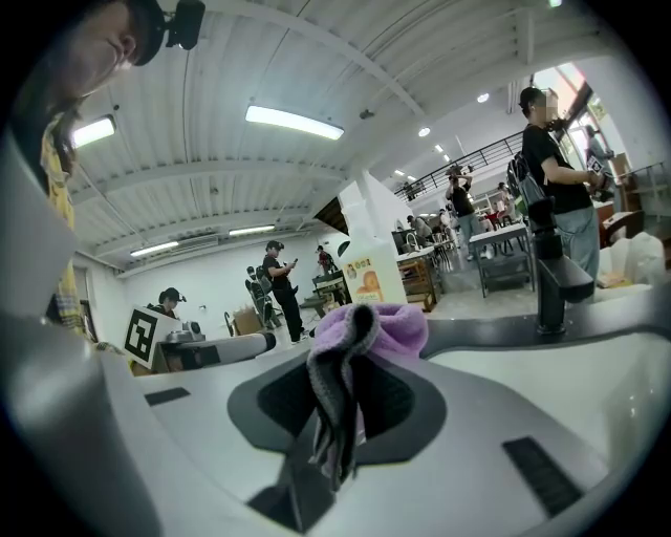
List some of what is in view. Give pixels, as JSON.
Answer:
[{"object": "cloth", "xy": [367, 329]}]

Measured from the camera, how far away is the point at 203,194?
6.949 feet

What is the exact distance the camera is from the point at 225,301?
3.846 m

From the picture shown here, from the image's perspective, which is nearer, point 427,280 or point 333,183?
point 427,280

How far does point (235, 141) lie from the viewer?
58.03 inches

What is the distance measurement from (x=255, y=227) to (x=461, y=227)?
14.785 ft

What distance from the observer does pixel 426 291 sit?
209.0 centimetres

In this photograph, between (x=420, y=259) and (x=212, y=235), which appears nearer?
(x=420, y=259)

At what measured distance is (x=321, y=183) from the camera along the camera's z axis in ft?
10.755

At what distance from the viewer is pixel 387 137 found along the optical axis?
2159 mm

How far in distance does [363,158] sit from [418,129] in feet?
3.674

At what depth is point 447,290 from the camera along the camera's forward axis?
7.312 feet

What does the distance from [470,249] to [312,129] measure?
10.258 ft

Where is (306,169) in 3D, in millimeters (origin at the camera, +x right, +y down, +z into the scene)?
(-580, -1781, 2542)

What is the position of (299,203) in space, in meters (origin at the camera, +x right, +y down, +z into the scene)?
(-1.053, -1.719, 3.965)

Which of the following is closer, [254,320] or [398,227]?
[254,320]

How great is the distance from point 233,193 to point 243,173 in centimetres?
76.8

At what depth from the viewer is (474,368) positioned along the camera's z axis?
0.167m
